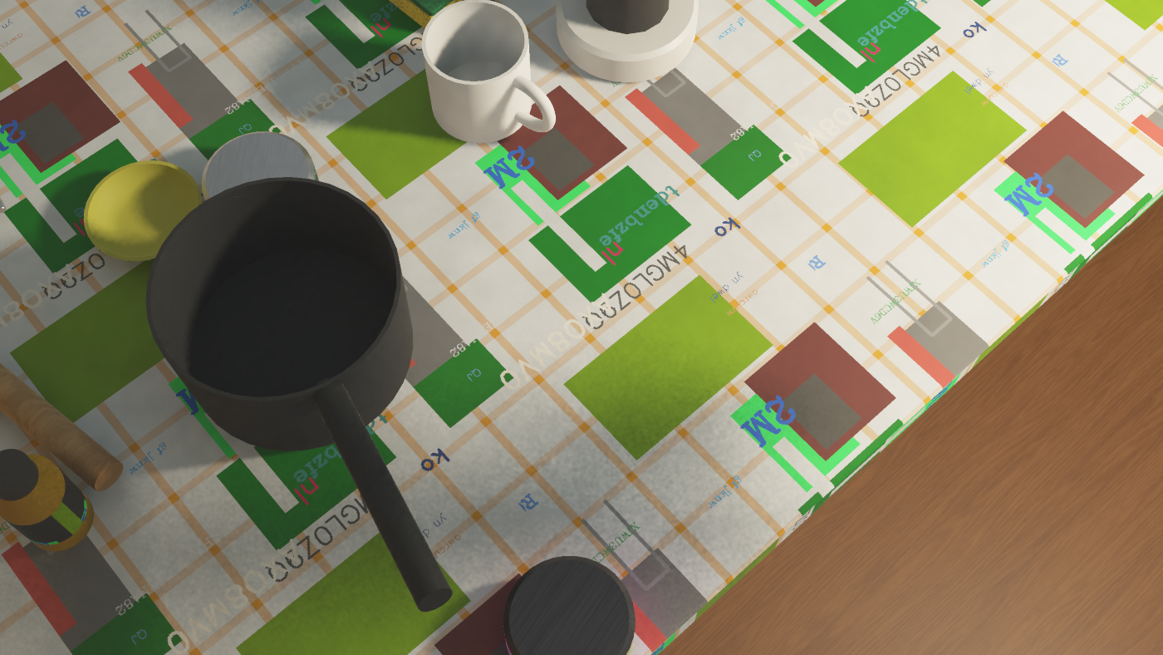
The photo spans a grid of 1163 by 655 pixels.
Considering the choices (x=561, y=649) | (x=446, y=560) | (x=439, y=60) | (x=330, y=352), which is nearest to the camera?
(x=561, y=649)

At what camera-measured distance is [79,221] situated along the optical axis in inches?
40.13

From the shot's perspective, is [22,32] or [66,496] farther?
[22,32]

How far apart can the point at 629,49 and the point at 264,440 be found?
1.361 feet

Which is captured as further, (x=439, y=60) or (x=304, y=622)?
(x=439, y=60)

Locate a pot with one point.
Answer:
(291,326)

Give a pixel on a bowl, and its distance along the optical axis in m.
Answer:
[139, 209], 1.020 m

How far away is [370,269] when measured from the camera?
3.269ft

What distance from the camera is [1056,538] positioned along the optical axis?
1683mm

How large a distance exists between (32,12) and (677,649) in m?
1.01

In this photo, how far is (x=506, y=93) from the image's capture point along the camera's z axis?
1006 mm

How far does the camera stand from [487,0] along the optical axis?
1019 mm

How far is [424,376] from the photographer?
962 millimetres

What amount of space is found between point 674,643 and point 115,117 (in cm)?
92.7

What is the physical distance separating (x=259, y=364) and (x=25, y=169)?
26.5 centimetres

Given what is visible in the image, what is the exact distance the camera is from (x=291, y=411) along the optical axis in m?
0.87

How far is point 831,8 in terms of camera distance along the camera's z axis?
1113 millimetres

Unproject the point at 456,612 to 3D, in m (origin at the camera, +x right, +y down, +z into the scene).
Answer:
(-0.083, 0.190, 0.886)

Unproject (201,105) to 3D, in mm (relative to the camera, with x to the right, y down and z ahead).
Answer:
(-306, -178, 1068)
